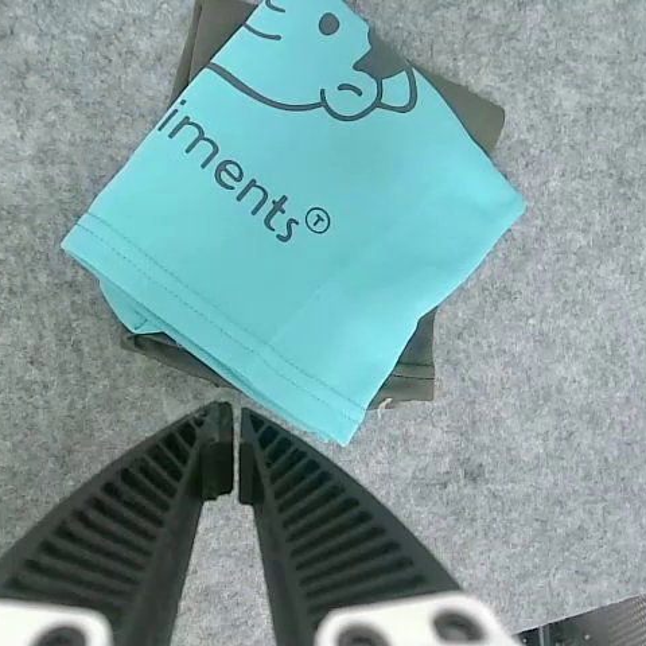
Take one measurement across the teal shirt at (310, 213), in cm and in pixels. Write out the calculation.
Actual span ≈ 14.5 cm
Edges: (158, 122), (447, 296)
Span in the image = √((447 − 158)² + (296 − 122)²) = 337 px
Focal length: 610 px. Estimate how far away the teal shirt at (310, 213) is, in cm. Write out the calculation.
Distance from the camera = focal length × actual span / span in the image = 610 × 14.5 / 337 = 26.2 cm
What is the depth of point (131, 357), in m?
0.286
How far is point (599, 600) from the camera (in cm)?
36.5
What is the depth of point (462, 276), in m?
0.276
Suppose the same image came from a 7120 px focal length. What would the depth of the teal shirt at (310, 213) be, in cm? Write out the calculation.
Distance from the camera = focal length × actual span / span in the image = 7120 × 14.5 / 337 = 306.4 cm
